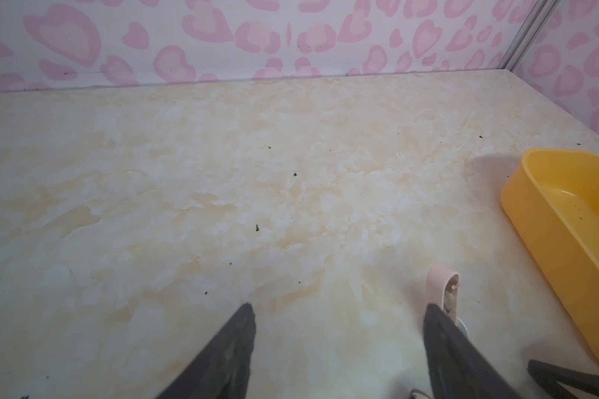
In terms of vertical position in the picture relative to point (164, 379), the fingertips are further up.
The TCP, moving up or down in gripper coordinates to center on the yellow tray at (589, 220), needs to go 119 millimeters down.
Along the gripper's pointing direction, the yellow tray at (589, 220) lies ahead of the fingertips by 215 millimeters.
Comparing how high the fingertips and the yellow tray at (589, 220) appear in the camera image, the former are lower.
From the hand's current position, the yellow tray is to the right.
